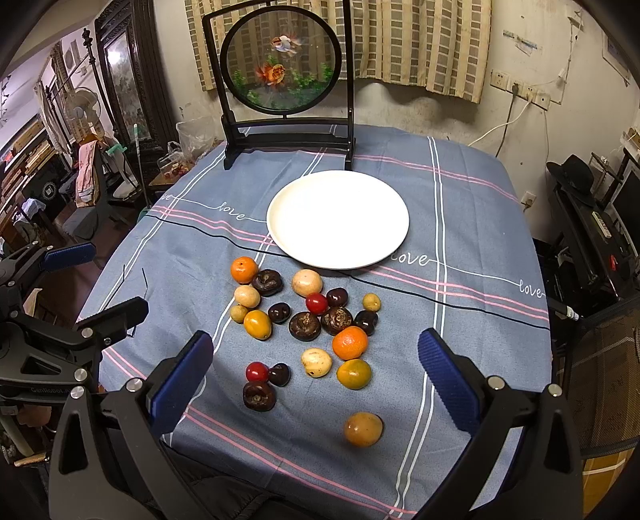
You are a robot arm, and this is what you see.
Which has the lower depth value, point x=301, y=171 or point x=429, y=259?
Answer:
Point x=429, y=259
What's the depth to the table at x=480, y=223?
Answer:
417 millimetres
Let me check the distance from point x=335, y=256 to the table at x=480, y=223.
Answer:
309 millimetres
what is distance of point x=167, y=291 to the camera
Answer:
392 millimetres
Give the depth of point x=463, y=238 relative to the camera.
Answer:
404 millimetres
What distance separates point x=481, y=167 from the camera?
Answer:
530 millimetres
